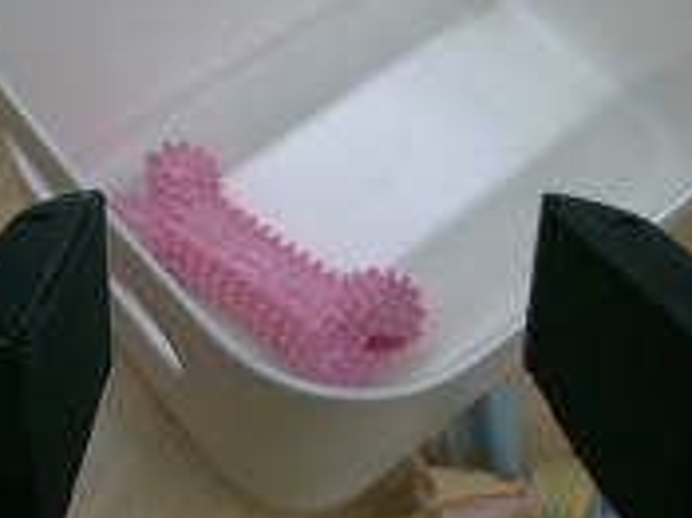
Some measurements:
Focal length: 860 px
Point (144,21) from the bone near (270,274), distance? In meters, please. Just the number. 0.104
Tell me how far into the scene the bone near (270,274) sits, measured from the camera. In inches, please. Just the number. 11.6
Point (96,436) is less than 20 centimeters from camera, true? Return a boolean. false
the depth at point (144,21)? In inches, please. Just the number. 12.0
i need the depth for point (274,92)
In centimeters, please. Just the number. 35.8
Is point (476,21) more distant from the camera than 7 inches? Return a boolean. true
